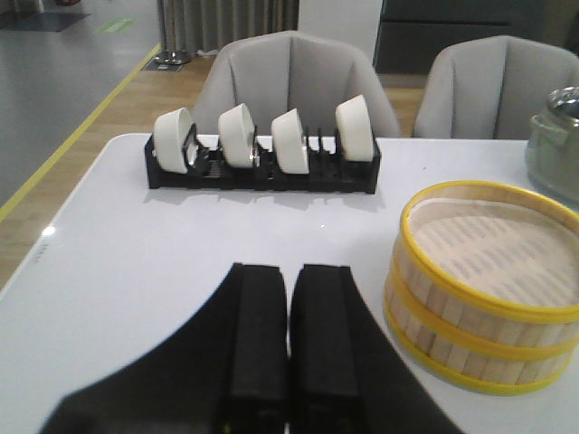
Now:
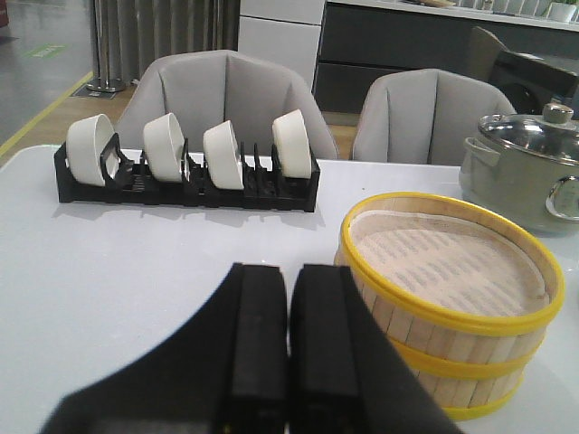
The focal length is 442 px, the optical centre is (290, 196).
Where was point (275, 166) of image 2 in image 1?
[338, 151]
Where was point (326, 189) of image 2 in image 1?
[386, 169]
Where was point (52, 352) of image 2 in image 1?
[156, 321]
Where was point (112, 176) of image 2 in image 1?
[192, 164]
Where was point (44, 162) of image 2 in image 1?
[134, 150]
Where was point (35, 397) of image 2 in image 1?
hidden
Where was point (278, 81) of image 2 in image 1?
[340, 60]
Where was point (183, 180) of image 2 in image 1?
[253, 166]
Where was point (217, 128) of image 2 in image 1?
[284, 117]
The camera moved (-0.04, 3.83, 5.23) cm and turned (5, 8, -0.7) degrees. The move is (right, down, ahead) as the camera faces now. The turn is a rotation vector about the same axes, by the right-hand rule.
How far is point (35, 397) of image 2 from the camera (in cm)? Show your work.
Match in image 1: hidden, so can't triangulate
Depth ≈ 39.6 cm
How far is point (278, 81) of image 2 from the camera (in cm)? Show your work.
Match in image 1: (340, 60)
Lens distortion: small
Corrected for the turn = (340, 60) rotated by (-5, -8, 0.7) degrees = (279, 102)
Parallax in y = 102 - 81 = 21 px
Pixels from centre = 102 - 196 = -94 px
Depth = (focal length × move down - pixels from centre × move ahead) / parallax = (442 × 3.83 - (-94) × 5.23) / 21 = (1692.86 - (-491.62)) / 21 = 2184.48 / 21 = 104.0 cm
